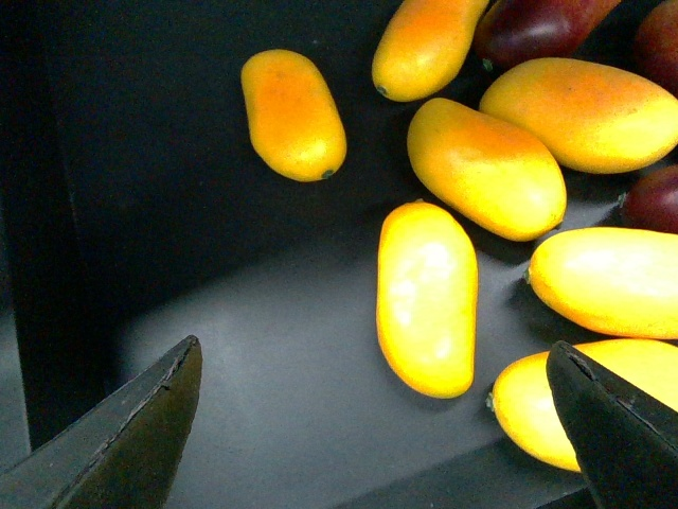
To blur out the pale yellow neighbour for privacy, which half of the image should I blur, left or right?
right
Scanning the image like a line of Arabic text, which would you come to first, the pale yellow neighbour or the bright yellow mango located at column 426, row 299?
the pale yellow neighbour
